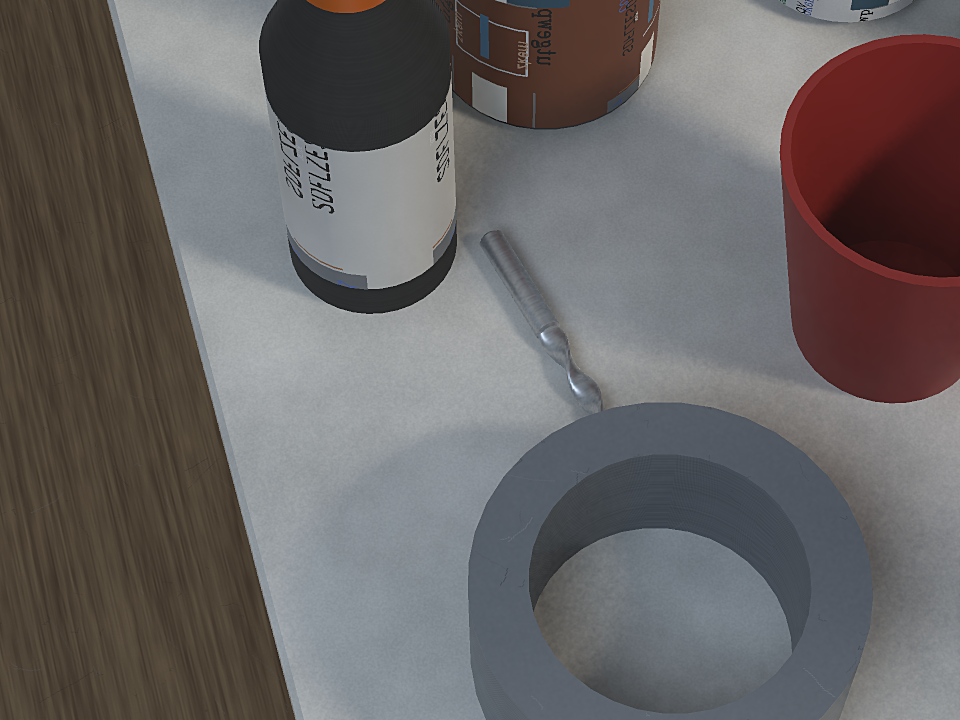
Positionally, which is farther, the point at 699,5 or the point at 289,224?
the point at 699,5

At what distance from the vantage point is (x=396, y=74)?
2.051 feet

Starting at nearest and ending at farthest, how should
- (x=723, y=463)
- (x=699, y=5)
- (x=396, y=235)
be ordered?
(x=723, y=463)
(x=396, y=235)
(x=699, y=5)

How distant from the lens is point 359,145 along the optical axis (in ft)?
2.100

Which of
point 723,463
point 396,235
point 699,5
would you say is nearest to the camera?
point 723,463

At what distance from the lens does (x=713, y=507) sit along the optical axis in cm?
66.3

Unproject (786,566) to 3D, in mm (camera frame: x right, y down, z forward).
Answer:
(86, 58, 651)

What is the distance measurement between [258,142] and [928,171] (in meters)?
0.215

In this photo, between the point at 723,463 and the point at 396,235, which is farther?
the point at 396,235

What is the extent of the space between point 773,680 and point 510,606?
0.237ft

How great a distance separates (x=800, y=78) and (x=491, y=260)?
0.412ft

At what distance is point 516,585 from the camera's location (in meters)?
0.623

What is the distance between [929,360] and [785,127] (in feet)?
0.272

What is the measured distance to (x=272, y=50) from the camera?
0.633 meters

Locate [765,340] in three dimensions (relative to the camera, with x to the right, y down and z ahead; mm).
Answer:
(88, -6, 714)

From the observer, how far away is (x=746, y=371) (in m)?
0.709

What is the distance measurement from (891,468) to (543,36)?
0.550 ft

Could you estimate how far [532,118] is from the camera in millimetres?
744

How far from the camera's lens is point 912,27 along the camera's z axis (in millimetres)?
772

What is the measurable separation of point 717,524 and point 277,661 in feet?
3.028

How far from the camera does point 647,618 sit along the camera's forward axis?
0.669m

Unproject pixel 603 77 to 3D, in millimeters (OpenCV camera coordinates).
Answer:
(39, -89, 732)

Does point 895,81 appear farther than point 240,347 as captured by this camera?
No
